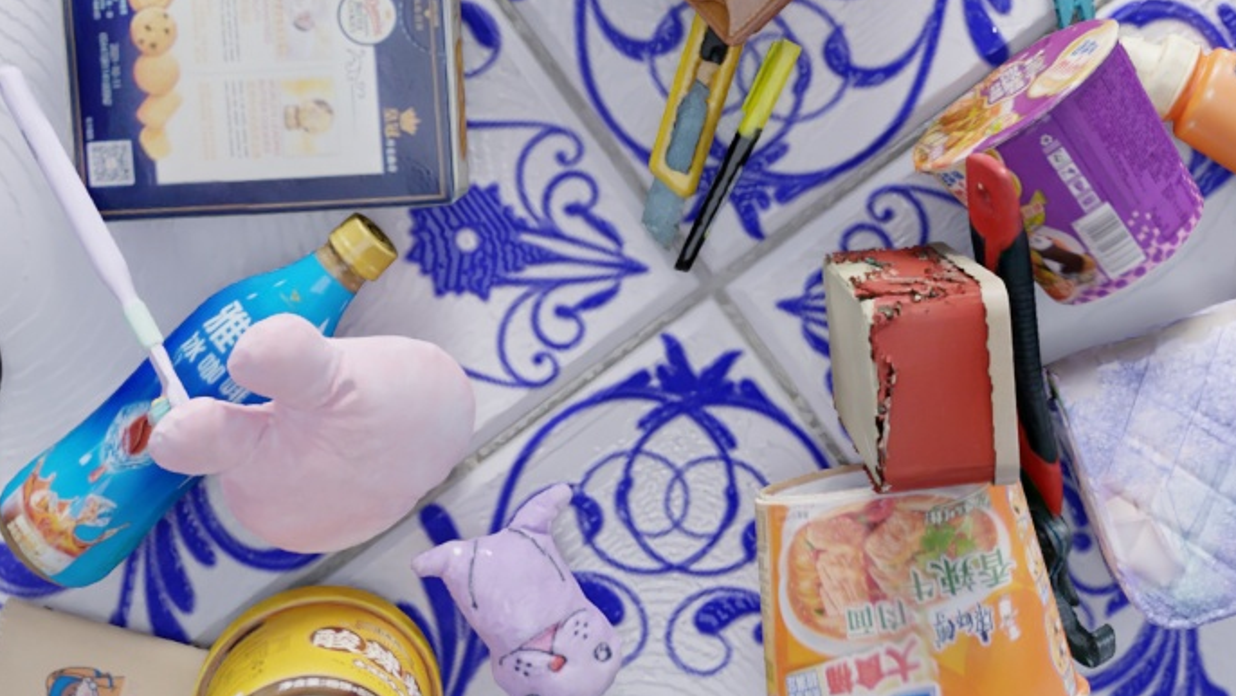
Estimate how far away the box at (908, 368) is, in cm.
72.9
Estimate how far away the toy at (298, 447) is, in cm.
75.1
